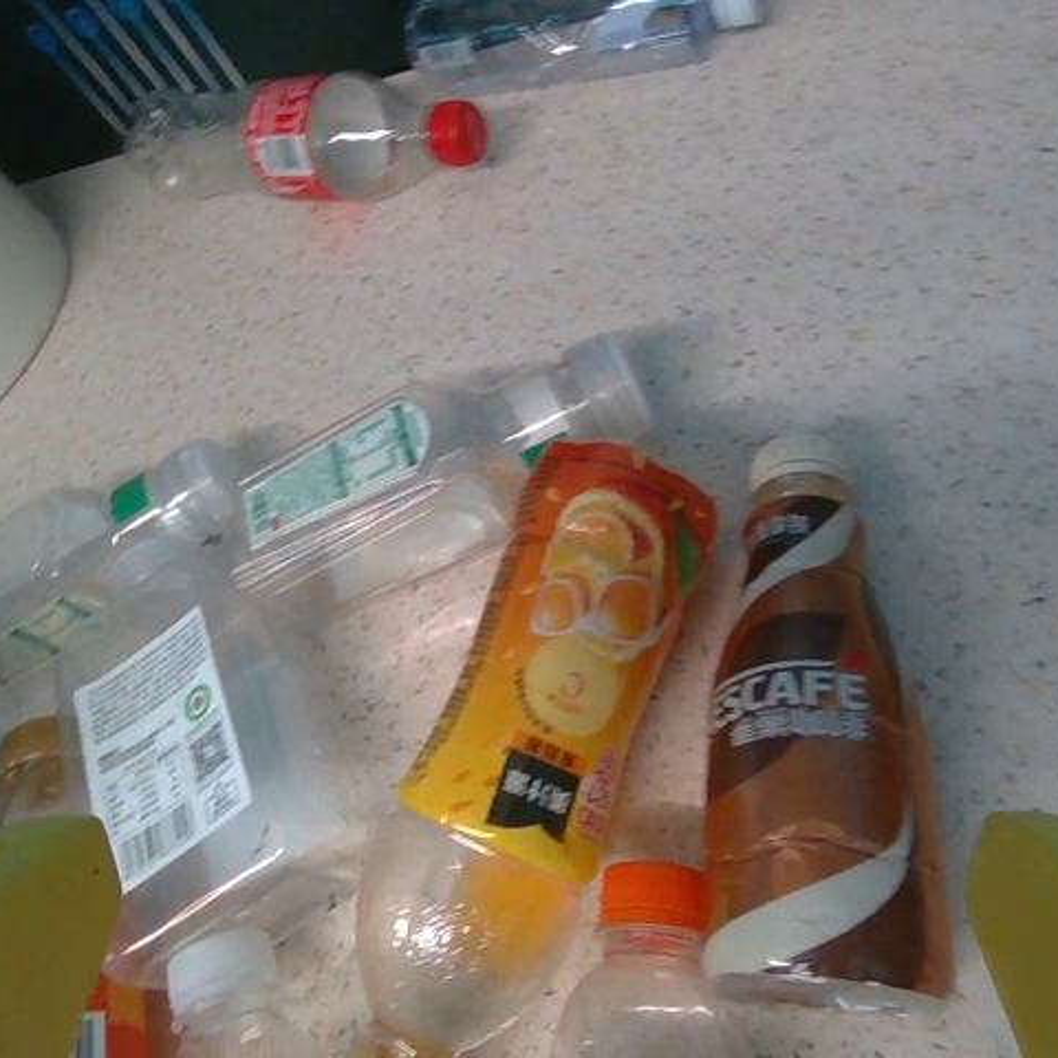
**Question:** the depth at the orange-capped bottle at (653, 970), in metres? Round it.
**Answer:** Around 0.23 m

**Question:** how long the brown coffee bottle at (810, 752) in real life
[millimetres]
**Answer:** Around 160 mm

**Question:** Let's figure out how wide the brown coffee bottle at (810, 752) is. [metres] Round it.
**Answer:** Around 0.05 m

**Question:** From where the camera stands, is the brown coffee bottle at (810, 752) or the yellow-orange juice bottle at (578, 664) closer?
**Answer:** The brown coffee bottle

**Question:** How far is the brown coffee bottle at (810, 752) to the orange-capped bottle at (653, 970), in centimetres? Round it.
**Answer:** Around 8 cm

